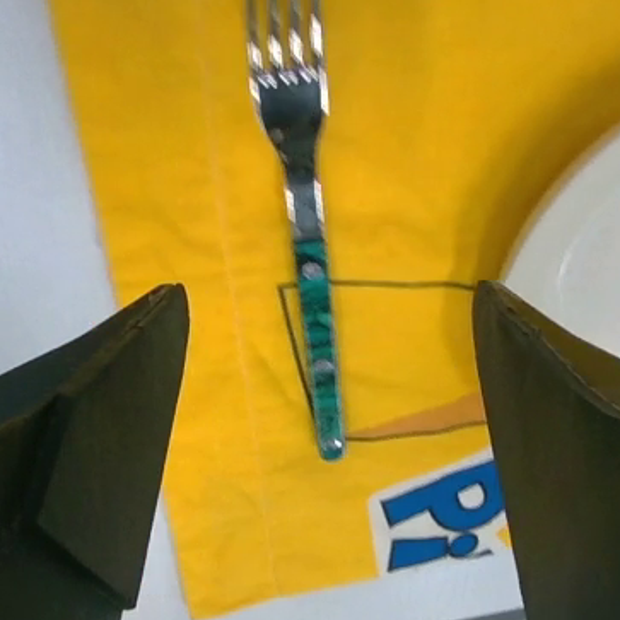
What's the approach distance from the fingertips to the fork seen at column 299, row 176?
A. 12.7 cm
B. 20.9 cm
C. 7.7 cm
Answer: C
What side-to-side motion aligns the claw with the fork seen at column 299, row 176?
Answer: Left: 1.0 cm
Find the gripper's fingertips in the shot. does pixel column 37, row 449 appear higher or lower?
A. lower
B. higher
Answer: A
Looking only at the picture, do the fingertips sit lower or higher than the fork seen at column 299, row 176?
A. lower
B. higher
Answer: A
